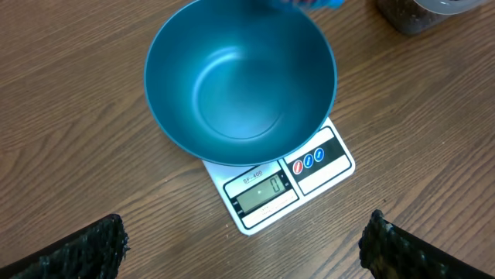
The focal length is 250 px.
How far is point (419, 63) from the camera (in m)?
0.342
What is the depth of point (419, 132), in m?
0.317
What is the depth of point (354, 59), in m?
0.341
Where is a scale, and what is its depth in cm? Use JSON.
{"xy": [264, 190], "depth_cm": 27.7}
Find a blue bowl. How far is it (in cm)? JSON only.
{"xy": [241, 70], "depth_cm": 29.5}
